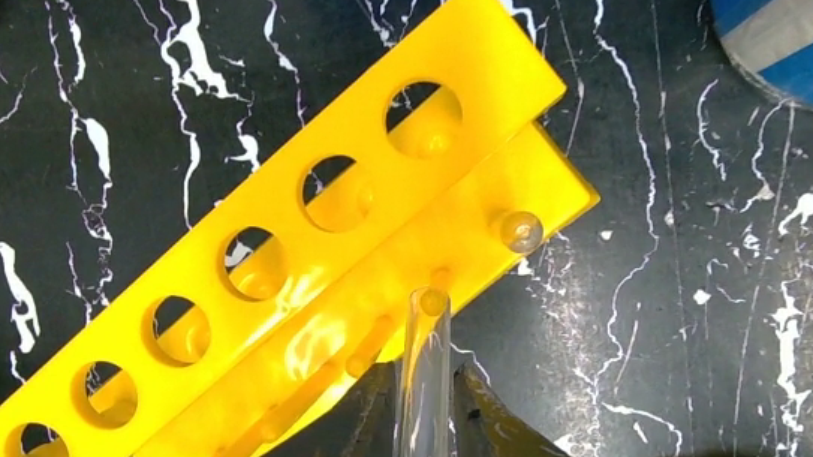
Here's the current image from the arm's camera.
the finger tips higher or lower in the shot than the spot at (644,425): higher
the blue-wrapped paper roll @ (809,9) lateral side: right
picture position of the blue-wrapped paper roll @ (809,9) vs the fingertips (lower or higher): higher
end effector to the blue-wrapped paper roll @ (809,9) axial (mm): 103
